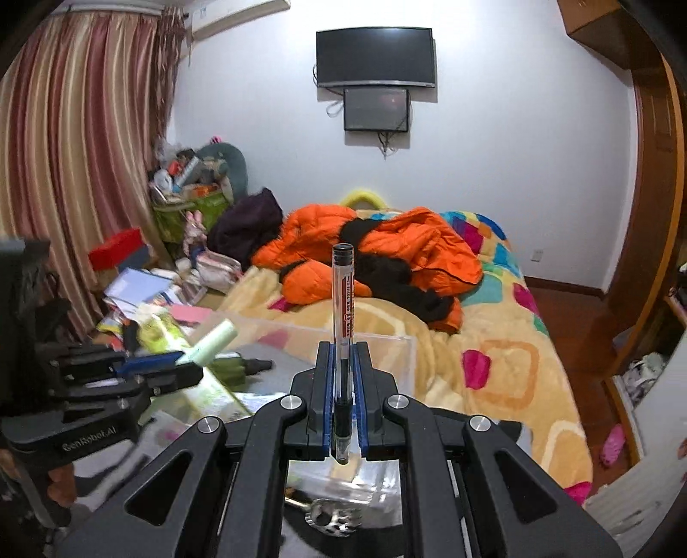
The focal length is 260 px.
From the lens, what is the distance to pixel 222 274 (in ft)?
2.957

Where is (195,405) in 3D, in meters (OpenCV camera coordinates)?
(-0.131, 0.110, 0.199)

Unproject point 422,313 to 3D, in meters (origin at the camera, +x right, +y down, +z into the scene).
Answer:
(0.192, 0.065, 0.584)

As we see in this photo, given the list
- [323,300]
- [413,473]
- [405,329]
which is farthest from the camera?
[323,300]

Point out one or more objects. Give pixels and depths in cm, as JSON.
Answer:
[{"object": "bed", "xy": [507, 343], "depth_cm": 50.4}]

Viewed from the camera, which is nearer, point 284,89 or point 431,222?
point 431,222

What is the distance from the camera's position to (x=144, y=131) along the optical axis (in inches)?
53.25

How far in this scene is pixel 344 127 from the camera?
1493mm

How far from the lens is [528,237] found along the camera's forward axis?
1521 mm

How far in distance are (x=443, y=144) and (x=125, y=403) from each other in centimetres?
177.4

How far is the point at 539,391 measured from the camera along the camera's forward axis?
0.379 m

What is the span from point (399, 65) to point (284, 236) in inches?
51.31

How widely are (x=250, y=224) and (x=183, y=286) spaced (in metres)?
0.362

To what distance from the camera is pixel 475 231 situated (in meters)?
0.870

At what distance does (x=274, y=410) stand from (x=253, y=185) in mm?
2026

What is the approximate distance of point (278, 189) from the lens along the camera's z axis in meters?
1.820

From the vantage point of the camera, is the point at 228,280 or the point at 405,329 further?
the point at 228,280

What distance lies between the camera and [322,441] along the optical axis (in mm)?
66
